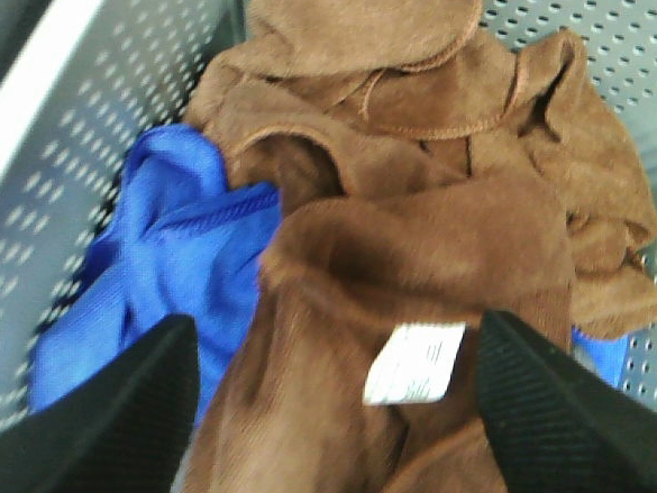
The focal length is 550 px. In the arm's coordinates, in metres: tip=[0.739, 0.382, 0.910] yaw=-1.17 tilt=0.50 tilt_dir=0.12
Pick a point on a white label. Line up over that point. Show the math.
White label: pixel (411, 371)
Where the gripper would land: (299, 322)
Error right in the image: about 0.034 m
Error up in the image: about -0.014 m
Image right, in the arm's axes = (cos(yaw), sin(yaw)) = (cos(-1.17), sin(-1.17)) = (0.390, -0.921)
Image up, in the arm's axes = (-sin(yaw), cos(yaw)) = (0.921, 0.390)
Move = error right * image right + error up * image up = 0.034 * (0.390, -0.921) + (-0.014) * (0.921, 0.390) = (0.000, -0.037) m
Target = tip + move = (0.739, 0.382) + (0.000, -0.037) = (0.739, 0.345) m
Distance to move = sqrt(0.000^2 + (-0.037)^2) = 0.037 m
Lined up to begin with (within 0.02 m)? 0.037 >= 0.02, so no
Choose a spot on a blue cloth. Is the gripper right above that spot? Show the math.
Blue cloth: pixel (182, 243)
Where the gripper would land: (299, 322)
Error right in the image: about -0.043 m
Error up in the image: about 0.028 m
Image right, in the arm's axes = (cos(yaw), sin(yaw)) = (cos(-1.17), sin(-1.17)) = (0.390, -0.921)
Image up, in the arm's axes = (-sin(yaw), cos(yaw)) = (0.921, 0.390)
Move = error right * image right + error up * image up = -0.043 * (0.390, -0.921) + 0.028 * (0.921, 0.390) = (0.009, 0.051) m
Target = tip + move = (0.739, 0.382) + (0.009, 0.051) = (0.748, 0.433) m
Distance to move = sqrt(0.009^2 + 0.051^2) = 0.052 m
Lined up (within 0.02 m)? 0.052 >= 0.02, so no
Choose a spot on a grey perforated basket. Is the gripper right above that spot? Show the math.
Grey perforated basket: pixel (111, 62)
Where the gripper would land: (299, 322)
Error right in the image: about -0.062 m
Error up in the image: about 0.082 m
Image right, in the arm's axes = (cos(yaw), sin(yaw)) = (cos(-1.17), sin(-1.17)) = (0.390, -0.921)
Image up, in the arm's axes = (-sin(yaw), cos(yaw)) = (0.921, 0.390)
Move = error right * image right + error up * image up = -0.062 * (0.390, -0.921) + 0.082 * (0.921, 0.390) = (0.051, 0.089) m
Target = tip + move = (0.739, 0.382) + (0.051, 0.089) = (0.790, 0.471) m
Distance to move = sqrt(0.051^2 + 0.089^2) = 0.103 m
Lined up (within 0.02 m)? 0.103 >= 0.02, so no
